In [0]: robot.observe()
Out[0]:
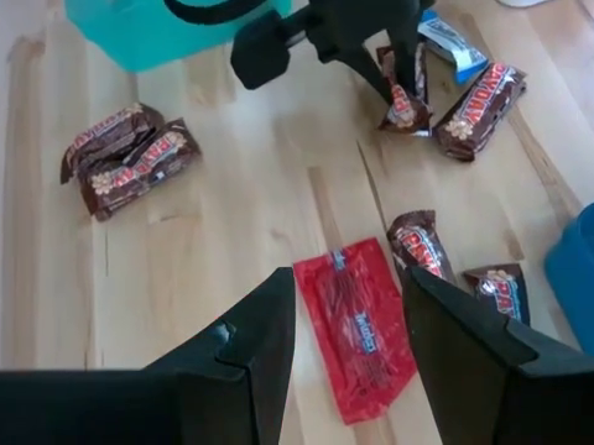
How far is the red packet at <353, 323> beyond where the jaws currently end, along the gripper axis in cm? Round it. 13 centimetres
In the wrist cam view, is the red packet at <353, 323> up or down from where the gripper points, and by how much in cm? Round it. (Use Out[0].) 10 centimetres down
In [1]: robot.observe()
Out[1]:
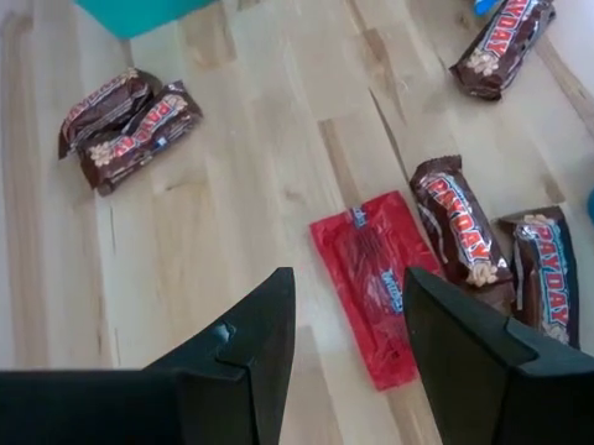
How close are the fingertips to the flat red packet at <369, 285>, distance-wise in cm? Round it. 14 centimetres
